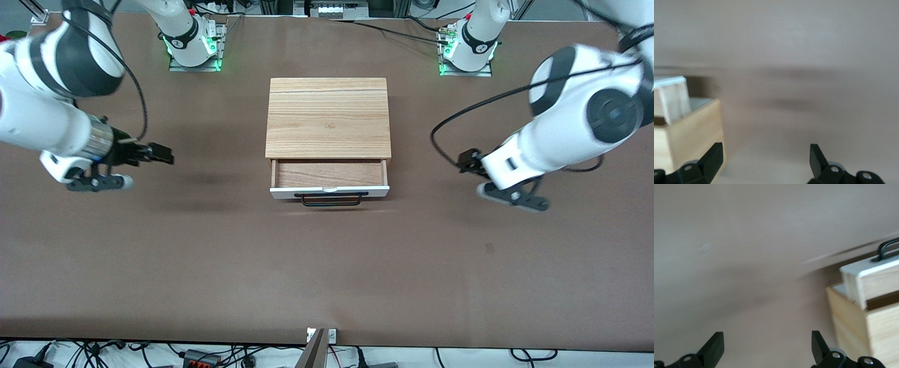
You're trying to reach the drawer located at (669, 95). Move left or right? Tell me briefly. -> The drawer located at (669, 95)? left.
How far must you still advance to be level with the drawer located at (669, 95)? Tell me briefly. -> Roughly 175mm ahead of the tips.
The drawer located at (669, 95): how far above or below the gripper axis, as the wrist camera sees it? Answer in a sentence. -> It's 32mm up.
